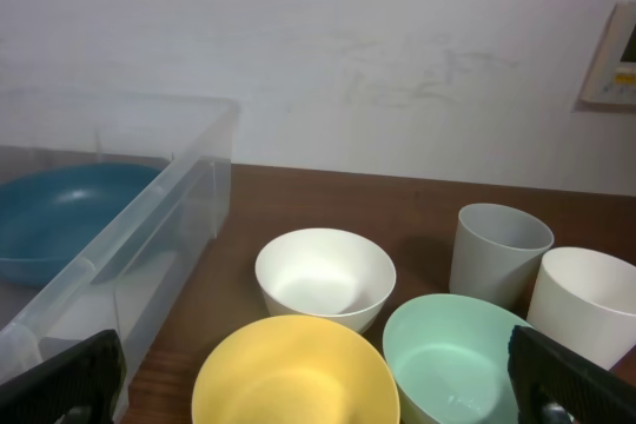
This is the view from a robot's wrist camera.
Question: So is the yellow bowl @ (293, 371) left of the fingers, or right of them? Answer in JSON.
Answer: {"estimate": "left"}

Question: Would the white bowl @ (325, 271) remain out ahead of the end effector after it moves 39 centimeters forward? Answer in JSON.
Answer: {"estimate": false}

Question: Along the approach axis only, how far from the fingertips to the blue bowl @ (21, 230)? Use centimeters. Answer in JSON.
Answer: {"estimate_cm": 27.8}

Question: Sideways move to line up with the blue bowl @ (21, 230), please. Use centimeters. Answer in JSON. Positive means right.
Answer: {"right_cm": -30.1}

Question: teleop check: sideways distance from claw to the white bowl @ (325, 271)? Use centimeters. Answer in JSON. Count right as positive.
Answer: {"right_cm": 1.6}

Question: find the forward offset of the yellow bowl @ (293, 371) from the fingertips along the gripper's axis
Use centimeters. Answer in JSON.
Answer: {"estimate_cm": 13.3}

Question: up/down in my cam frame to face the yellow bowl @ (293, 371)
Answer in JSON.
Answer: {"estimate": "down"}

